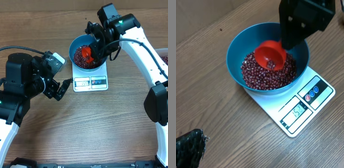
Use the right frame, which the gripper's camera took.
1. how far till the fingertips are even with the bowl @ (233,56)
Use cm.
24.9
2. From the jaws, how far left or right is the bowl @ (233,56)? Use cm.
left by 9.6
